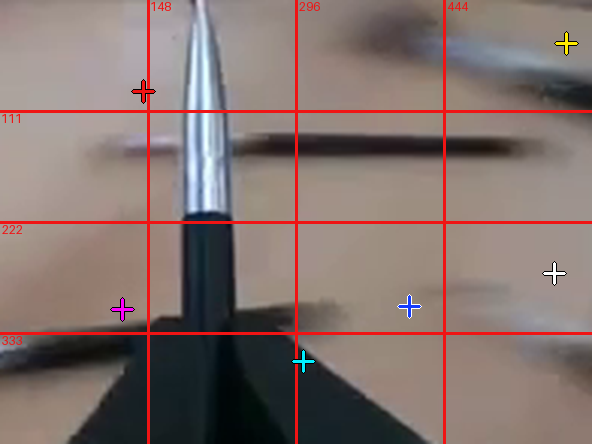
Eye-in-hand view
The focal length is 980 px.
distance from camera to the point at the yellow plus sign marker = 41 cm
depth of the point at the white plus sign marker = 29 cm
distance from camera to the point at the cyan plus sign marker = 10 cm
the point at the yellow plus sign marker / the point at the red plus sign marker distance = 18 cm
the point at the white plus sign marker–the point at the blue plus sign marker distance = 5 cm
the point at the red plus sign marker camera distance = 34 cm
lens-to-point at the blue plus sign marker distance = 27 cm
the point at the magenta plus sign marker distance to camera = 25 cm
